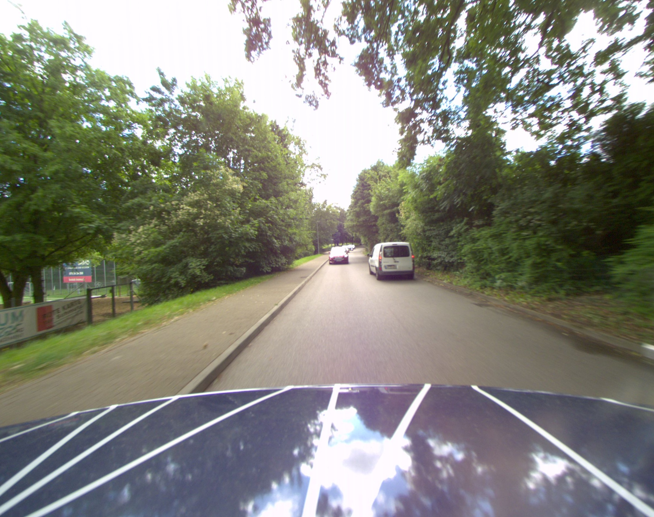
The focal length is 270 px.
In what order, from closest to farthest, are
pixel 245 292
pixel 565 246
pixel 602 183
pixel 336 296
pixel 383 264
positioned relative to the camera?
pixel 565 246
pixel 602 183
pixel 336 296
pixel 245 292
pixel 383 264

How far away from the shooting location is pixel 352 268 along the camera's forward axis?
20.5 meters

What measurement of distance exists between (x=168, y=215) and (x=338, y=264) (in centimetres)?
1632

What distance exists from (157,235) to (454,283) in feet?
37.7

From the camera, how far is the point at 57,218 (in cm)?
1323

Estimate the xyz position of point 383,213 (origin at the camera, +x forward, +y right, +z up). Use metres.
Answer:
(22.99, 4.89, 3.89)

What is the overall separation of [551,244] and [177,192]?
14532 millimetres

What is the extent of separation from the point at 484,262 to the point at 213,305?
8.18 m

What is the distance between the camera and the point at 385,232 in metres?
21.0

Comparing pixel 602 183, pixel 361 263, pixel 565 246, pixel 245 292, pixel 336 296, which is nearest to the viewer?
pixel 565 246

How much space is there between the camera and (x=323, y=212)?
187 ft

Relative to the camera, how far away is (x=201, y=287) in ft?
37.4

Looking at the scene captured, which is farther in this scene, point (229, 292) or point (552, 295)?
point (229, 292)

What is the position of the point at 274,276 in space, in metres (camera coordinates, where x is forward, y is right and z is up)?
(15.80, -3.03, -1.02)

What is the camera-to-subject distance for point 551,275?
227 inches

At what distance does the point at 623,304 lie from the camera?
4.71 m

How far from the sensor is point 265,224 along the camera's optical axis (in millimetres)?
13020

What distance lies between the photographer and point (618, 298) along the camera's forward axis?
501 centimetres

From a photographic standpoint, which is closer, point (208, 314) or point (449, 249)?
point (208, 314)

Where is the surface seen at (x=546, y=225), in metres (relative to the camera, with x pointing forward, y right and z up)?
(5.64, 4.83, 0.71)

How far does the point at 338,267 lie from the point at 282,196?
8.19 m

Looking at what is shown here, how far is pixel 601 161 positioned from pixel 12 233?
1961 cm

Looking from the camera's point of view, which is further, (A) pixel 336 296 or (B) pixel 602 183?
(A) pixel 336 296
